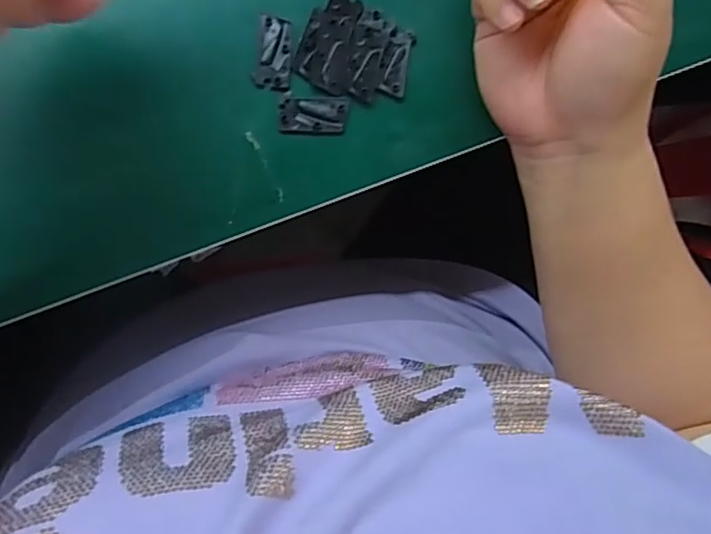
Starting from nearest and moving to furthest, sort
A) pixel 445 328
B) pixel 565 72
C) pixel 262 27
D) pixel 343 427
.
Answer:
pixel 343 427
pixel 565 72
pixel 262 27
pixel 445 328

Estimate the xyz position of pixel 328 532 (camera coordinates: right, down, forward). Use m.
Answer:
(-0.009, 0.087, 0.195)

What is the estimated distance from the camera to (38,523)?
0.195 meters

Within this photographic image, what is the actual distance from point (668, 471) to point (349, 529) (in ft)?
0.395

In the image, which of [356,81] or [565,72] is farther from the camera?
[356,81]

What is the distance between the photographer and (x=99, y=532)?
0.192 m

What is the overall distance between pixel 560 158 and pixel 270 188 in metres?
0.142

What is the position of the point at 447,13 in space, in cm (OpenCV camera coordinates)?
(4.6, -12.8, 30.3)

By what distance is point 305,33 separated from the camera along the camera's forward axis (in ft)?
0.955

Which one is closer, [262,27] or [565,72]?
[565,72]

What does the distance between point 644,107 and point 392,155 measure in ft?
0.388

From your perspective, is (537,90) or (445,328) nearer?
(537,90)

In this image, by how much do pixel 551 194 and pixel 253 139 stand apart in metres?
0.153

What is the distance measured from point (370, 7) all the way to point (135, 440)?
226 millimetres

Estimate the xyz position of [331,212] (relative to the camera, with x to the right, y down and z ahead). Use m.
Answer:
(-0.022, -0.050, 0.548)

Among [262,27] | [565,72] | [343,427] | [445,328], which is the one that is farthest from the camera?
[445,328]

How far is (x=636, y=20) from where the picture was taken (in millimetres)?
236

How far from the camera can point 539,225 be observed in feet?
1.055

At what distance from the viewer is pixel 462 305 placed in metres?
0.439

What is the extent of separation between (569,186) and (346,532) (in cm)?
19.3

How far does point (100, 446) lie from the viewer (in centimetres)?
23.3

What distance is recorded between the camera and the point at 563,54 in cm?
25.9

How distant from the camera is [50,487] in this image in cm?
20.9
